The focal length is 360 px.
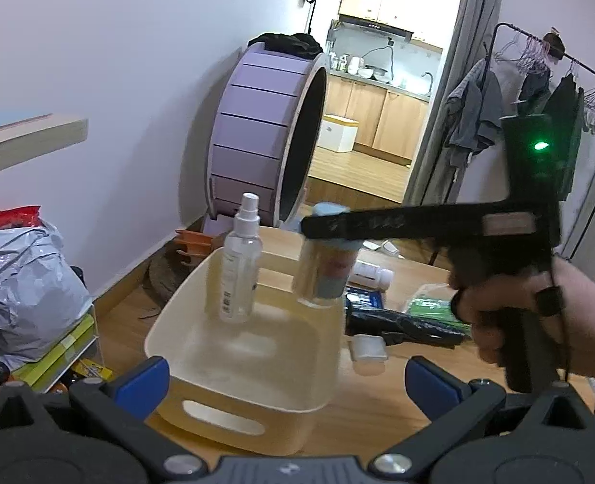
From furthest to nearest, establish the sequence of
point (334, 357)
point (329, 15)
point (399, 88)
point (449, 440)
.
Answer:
point (399, 88), point (329, 15), point (334, 357), point (449, 440)

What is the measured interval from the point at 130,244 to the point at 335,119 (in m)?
2.632

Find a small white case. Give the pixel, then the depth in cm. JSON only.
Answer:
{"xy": [368, 350], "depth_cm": 36.6}

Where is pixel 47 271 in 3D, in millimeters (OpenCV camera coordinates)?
(-465, 45, 550)

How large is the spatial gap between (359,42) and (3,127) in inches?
163.53

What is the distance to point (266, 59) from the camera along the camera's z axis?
1.212 m

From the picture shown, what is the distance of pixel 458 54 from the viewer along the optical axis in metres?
1.752

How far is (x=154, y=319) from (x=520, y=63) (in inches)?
88.88

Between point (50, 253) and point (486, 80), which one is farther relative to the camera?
point (486, 80)

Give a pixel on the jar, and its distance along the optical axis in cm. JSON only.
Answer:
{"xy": [324, 269], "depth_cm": 27.3}

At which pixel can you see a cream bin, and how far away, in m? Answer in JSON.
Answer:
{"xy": [177, 332], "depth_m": 0.296}

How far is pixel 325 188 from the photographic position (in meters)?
2.347

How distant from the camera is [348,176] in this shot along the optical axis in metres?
2.567

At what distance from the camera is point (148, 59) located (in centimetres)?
86.8

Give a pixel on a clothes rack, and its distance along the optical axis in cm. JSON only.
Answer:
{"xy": [553, 95], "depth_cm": 151.2}

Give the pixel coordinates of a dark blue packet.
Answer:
(365, 300)

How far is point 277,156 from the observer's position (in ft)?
3.839

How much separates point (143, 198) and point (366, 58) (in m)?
3.445

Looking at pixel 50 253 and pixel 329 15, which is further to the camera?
pixel 329 15

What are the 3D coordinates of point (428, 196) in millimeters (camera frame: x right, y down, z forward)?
(787, -286, 2057)

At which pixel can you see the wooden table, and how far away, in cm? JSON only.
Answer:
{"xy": [379, 414], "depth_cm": 29.8}

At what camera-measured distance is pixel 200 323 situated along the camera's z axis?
0.354 metres

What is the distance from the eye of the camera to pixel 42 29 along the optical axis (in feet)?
1.550
